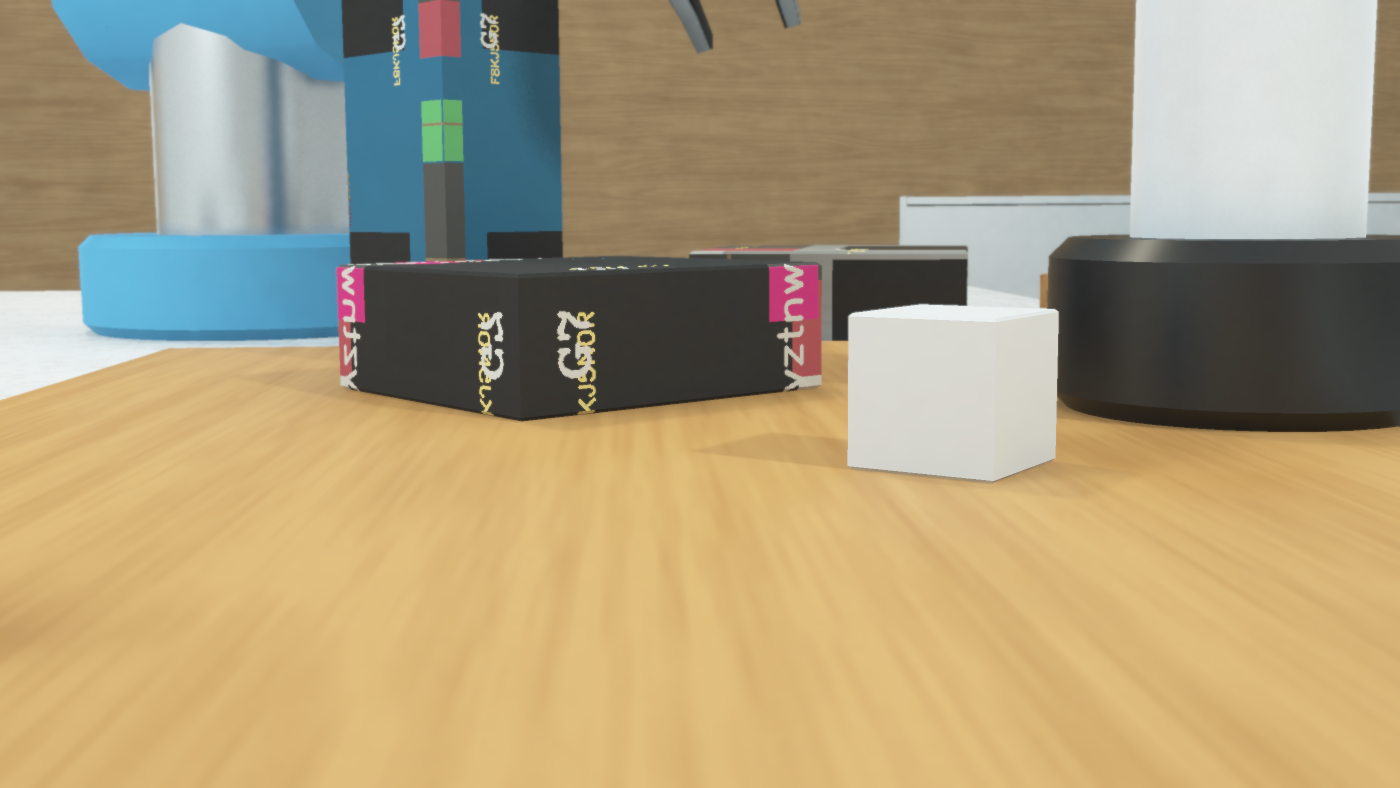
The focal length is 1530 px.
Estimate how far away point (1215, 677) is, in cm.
13.6
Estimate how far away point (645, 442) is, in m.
0.273
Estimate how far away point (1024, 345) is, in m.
0.236
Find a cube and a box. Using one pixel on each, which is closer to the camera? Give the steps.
Cube: at (952, 390), depth ≈ 23.2 cm
Box: at (578, 332), depth ≈ 30.6 cm
Comparison: 23.2 < 30.6
Closer to the camera: cube
